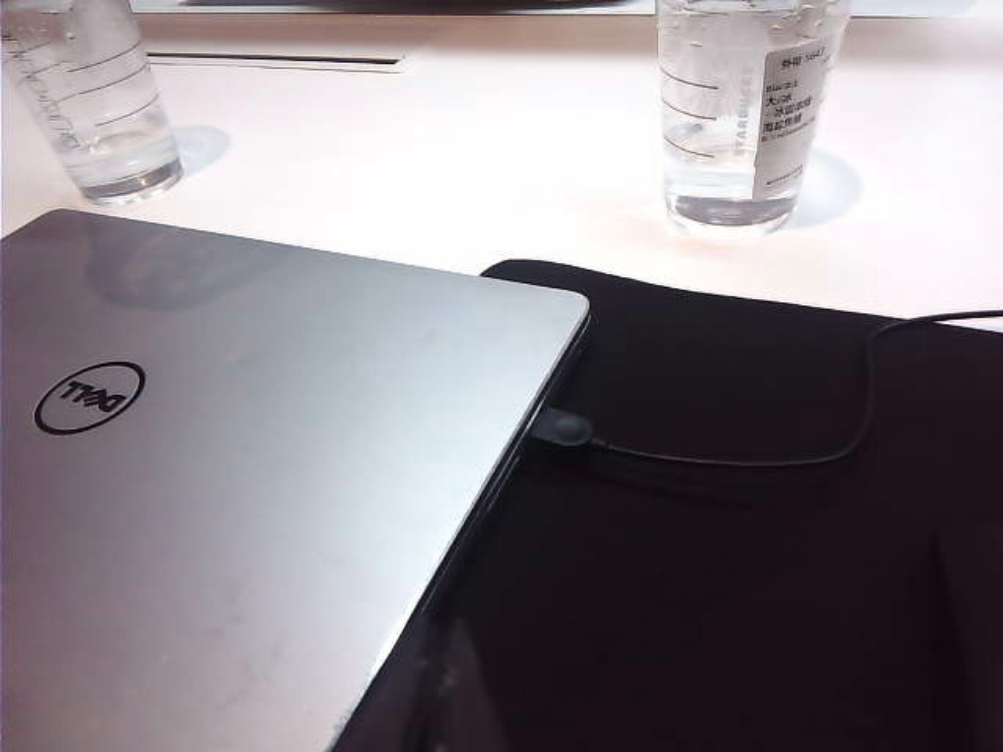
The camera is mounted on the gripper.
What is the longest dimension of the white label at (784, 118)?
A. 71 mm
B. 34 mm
A. 71 mm
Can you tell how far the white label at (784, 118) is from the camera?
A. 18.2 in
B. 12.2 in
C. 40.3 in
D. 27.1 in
B. 12.2 in
